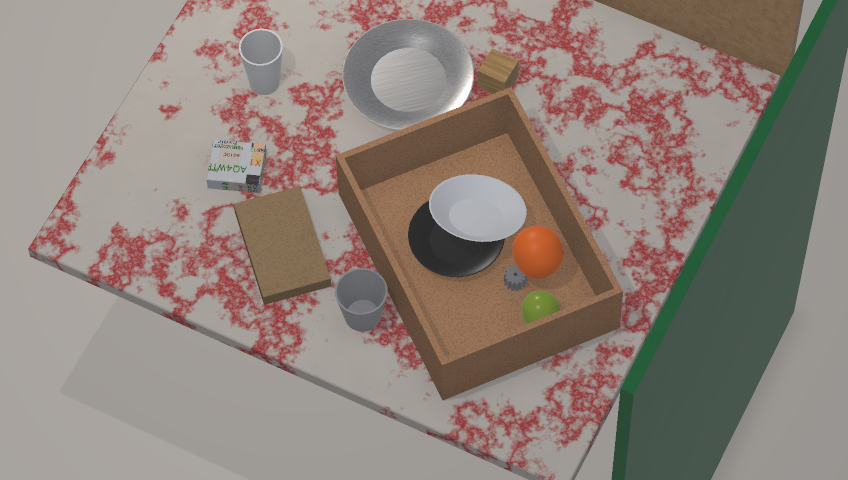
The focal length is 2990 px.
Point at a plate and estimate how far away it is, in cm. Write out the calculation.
Position in the image: (477, 208)
Endpoints: (429, 208), (525, 208)
Size in the image = 525 − 429 = 96 px
Real size ≈ 15.1 cm
Distance from the camera = focal length × real size / size in the image = 2990 × 15.1 / 96 = 470.3 cm
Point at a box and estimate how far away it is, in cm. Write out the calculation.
Position in the image: (236, 166)
Endpoints: (209, 163), (263, 168)
Size in the image = √((263 − 209)² + (168 − 163)²) = 54 px
Real size ≈ 8.6 cm
Distance from the camera = focal length × real size / size in the image = 2990 × 8.6 / 54 = 476.2 cm
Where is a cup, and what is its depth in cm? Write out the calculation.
Position in the image: (262, 60)
Endpoints: (261, 29), (261, 94)
Size in the image = 94 − 29 = 65 px
Real size ≈ 10.9 cm
Distance from the camera = focal length × real size / size in the image = 2990 × 10.9 / 65 = 501.4 cm
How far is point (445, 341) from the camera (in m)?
4.608
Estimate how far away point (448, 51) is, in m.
4.855
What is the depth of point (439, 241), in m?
4.689
